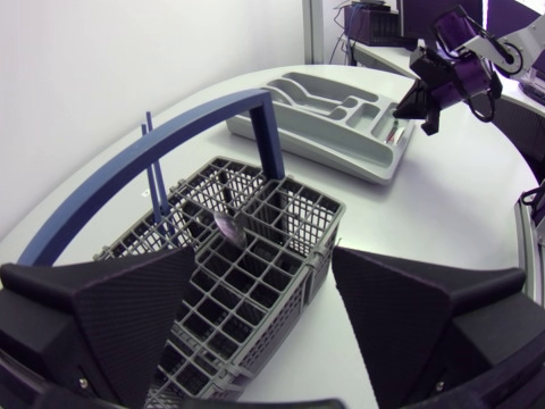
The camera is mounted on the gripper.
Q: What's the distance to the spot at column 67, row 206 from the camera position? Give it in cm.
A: Roughly 8.7 cm.
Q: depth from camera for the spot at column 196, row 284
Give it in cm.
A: Estimated at 17.1 cm.
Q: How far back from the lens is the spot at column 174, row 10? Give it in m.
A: Looks like 0.535 m.
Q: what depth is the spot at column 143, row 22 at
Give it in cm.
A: Close to 48.2 cm.
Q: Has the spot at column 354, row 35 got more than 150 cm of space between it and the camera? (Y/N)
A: N.
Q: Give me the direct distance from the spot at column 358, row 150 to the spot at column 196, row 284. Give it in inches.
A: Around 14.6 in, point to point.
